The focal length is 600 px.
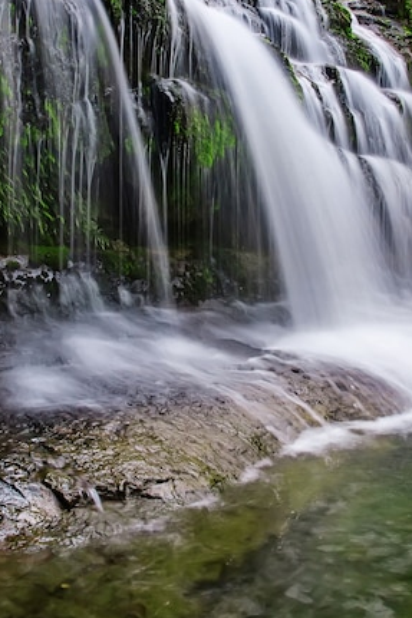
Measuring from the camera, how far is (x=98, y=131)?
642 centimetres

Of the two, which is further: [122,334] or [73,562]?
[122,334]

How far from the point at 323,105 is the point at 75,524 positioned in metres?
7.57

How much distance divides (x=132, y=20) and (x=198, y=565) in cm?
610

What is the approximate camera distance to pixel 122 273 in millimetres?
6508

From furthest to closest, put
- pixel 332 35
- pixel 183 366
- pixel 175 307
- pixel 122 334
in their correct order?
1. pixel 332 35
2. pixel 175 307
3. pixel 122 334
4. pixel 183 366

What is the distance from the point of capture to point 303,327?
271 inches

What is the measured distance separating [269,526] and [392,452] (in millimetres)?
1218

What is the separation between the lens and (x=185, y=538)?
253 centimetres

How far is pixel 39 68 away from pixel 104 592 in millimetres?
5374

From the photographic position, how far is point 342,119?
8.87 m

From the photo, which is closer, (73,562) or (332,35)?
(73,562)

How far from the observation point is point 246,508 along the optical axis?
2.81 metres

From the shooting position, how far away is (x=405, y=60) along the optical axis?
11255 mm

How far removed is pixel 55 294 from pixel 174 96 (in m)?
2.64

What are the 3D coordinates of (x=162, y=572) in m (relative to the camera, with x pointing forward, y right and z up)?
(2.27, -0.16, -0.96)

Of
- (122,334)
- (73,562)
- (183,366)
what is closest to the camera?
(73,562)

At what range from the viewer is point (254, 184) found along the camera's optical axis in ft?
24.3

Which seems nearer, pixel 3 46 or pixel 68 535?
pixel 68 535

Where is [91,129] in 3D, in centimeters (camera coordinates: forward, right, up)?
(639, -123, 193)

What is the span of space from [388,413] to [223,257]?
3450mm

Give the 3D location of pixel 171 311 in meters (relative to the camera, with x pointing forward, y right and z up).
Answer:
(6.44, -0.36, -0.02)

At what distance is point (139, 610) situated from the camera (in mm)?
2049
